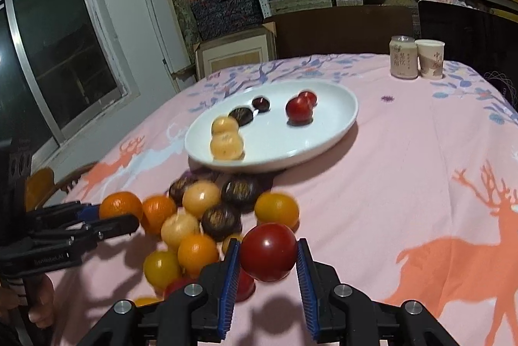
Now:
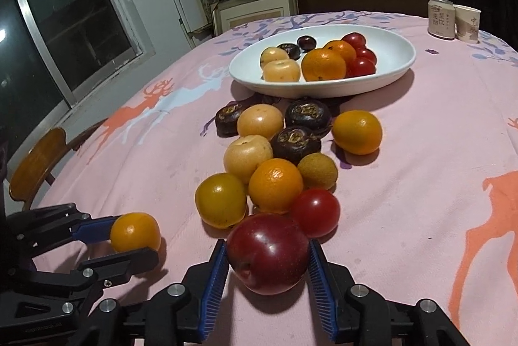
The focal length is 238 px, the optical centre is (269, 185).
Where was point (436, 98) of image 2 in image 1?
[374, 159]
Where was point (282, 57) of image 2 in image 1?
[230, 128]
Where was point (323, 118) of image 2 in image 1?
[252, 195]
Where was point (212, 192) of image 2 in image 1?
[154, 265]
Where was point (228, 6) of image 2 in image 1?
[209, 47]
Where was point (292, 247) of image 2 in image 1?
hidden
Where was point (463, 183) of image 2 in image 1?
[376, 256]
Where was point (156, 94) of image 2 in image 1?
[129, 152]
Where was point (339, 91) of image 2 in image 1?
[272, 166]
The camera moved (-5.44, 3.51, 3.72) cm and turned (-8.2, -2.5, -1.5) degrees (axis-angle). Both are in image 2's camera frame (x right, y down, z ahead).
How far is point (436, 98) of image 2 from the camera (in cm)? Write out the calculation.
Match in image 1: (374, 159)
Lens distortion: too large to triangulate
Estimated depth ≈ 20.4 cm
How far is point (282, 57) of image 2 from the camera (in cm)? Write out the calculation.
Match in image 1: (230, 128)
Lens distortion: too large to triangulate
Estimated depth ≈ 27.4 cm
